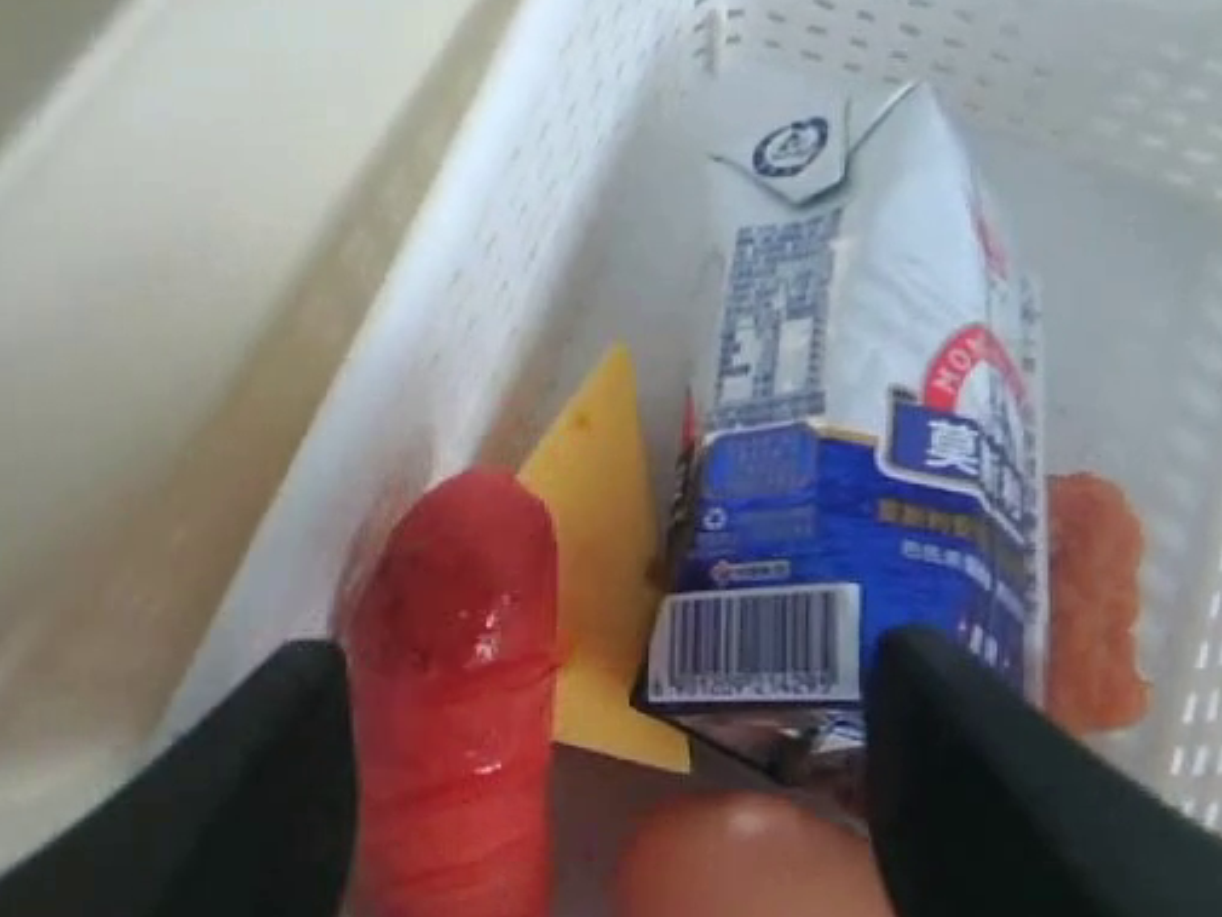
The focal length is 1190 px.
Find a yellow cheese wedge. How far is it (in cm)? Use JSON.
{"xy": [611, 557], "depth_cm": 19.2}
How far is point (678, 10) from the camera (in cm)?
23.3
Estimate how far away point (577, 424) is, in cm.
20.0
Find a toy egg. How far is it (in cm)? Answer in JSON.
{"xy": [756, 908], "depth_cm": 17.3}
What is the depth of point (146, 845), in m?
0.080
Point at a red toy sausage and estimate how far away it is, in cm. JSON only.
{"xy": [458, 729], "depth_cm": 15.4}
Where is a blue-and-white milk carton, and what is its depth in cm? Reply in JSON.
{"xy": [865, 412], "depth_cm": 16.7}
